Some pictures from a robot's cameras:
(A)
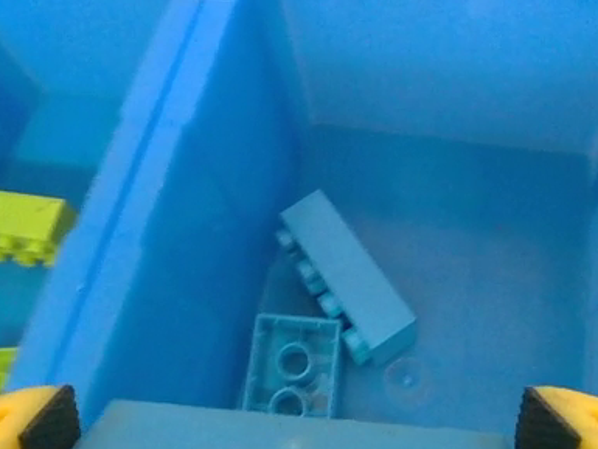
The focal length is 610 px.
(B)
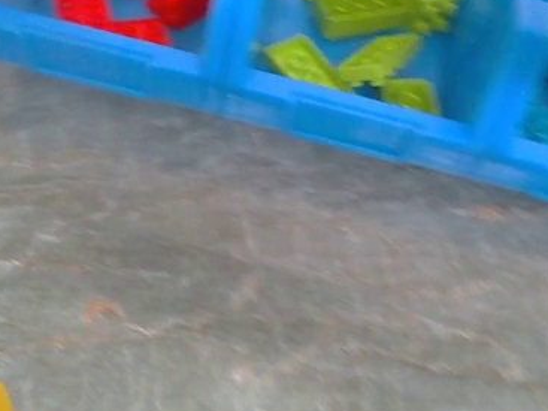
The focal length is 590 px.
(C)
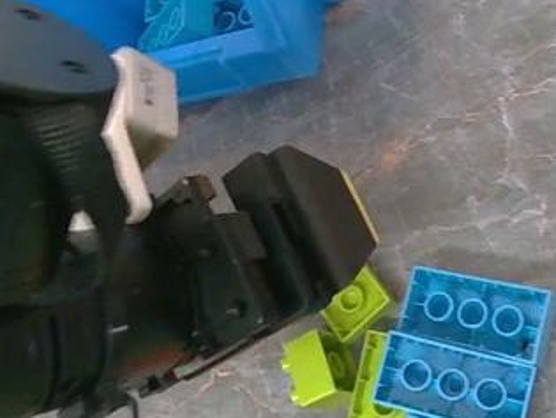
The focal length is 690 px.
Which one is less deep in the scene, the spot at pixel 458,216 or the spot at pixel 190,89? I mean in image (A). The spot at pixel 190,89
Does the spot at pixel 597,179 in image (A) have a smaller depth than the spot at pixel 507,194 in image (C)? Yes
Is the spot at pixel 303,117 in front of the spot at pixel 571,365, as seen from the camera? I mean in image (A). No
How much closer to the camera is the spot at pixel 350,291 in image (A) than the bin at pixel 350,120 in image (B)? 0.109 m
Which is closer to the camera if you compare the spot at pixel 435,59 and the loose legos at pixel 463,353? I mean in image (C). The loose legos at pixel 463,353
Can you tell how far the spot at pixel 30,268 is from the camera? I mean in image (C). About 0.171 m
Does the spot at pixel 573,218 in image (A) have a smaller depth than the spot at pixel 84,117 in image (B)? Yes
